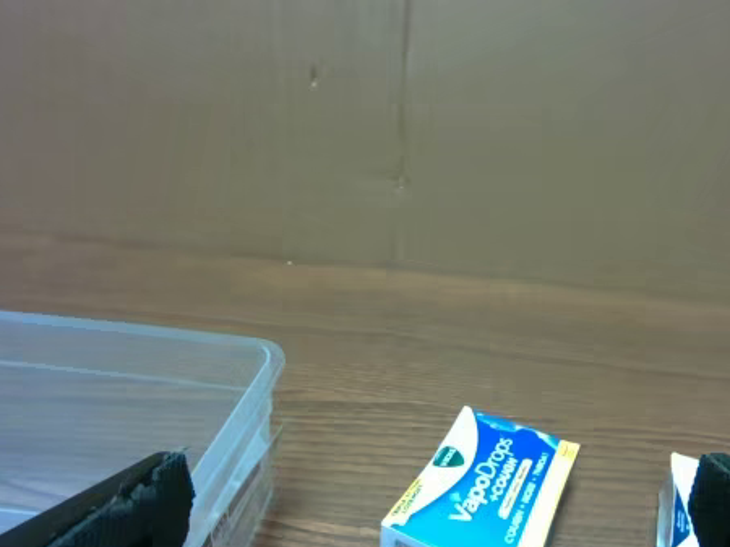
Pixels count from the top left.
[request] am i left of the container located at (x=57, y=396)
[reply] No
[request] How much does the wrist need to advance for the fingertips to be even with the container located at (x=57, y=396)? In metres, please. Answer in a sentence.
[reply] The approach depth from the fingertips to the container located at (x=57, y=396) is about 0.206 metres.
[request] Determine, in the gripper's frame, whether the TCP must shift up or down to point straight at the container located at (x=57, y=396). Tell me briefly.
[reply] Go down.
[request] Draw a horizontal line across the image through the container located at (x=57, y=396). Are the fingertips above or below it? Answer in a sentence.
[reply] In the image, the fingertips are below the container located at (x=57, y=396).
